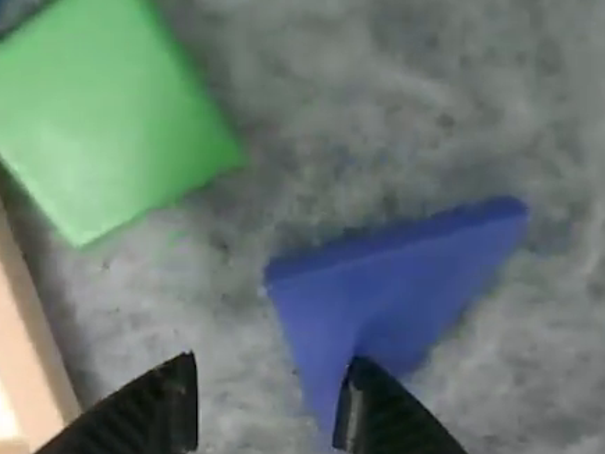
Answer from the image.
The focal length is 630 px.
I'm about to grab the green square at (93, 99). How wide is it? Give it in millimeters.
Close to 36 mm.
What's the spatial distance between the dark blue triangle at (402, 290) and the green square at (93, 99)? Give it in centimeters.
Estimated: 6.5 cm.
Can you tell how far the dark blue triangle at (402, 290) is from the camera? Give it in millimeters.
I'd say 119 mm.
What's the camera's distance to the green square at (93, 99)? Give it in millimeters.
The camera is 101 mm from the green square at (93, 99).
